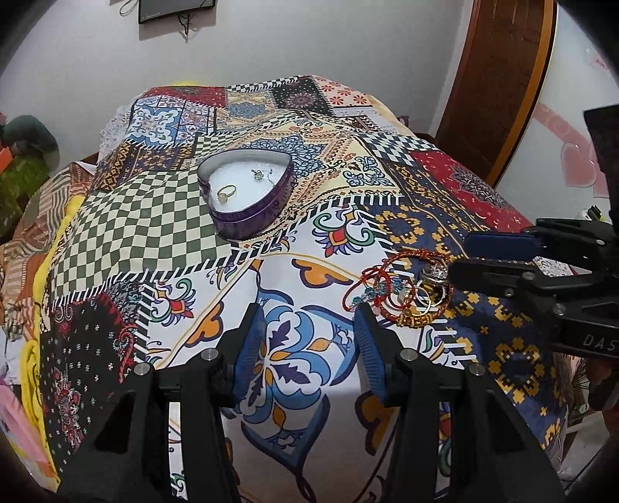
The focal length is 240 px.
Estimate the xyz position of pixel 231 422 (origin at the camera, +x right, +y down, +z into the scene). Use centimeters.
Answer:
(-4.2, 9.2, 9.7)

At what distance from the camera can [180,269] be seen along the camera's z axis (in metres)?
0.187

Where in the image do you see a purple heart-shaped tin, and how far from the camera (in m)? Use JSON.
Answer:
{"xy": [248, 190], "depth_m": 0.212}

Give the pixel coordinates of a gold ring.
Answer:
(226, 192)

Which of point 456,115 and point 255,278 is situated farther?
point 456,115

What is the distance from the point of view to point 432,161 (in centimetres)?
31.5

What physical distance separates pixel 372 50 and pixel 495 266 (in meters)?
1.709

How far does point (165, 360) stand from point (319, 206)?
16.7 cm

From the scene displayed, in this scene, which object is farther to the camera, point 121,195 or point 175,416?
point 121,195

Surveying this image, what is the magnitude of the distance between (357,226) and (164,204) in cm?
20.5

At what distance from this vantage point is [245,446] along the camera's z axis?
0.084 metres

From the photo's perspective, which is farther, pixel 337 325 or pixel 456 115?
pixel 456 115

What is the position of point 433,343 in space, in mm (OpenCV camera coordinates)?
(70, 53, 113)

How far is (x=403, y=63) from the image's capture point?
4.100 ft

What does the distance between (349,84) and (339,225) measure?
5.244ft

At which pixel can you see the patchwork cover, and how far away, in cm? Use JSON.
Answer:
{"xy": [194, 232], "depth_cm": 21.2}

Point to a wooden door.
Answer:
[499,77]

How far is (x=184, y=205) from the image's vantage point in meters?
0.229

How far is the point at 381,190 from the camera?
0.215m

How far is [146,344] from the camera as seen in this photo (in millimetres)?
130

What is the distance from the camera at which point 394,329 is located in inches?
4.88
